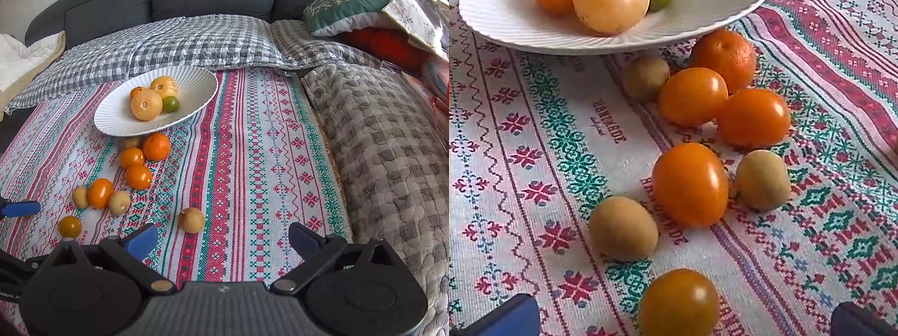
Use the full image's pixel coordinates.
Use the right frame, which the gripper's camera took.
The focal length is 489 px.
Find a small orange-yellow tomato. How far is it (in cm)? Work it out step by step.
Position in the image: (677, 309)
Edge pixels: (638, 311), (719, 311)
Apparent size = 719 − 638 = 81 px
Real size ≈ 2.9 cm
Depth = focal length × real size / apparent size = 489 × 2.9 / 81 = 17.5 cm
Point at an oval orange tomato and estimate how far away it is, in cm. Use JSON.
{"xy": [690, 183], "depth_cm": 20.4}
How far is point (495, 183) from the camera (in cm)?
23.0
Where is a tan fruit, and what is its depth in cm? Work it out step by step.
Position in the image: (645, 75)
Edge pixels: (630, 97), (656, 54)
Apparent size = √((656 − 630)² + (97 − 54)²) = 50 px
Real size ≈ 2.8 cm
Depth = focal length × real size / apparent size = 489 × 2.8 / 50 = 27.4 cm
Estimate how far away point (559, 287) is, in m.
0.20
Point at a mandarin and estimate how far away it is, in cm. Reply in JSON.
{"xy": [723, 59], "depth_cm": 26.2}
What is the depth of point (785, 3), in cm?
33.9
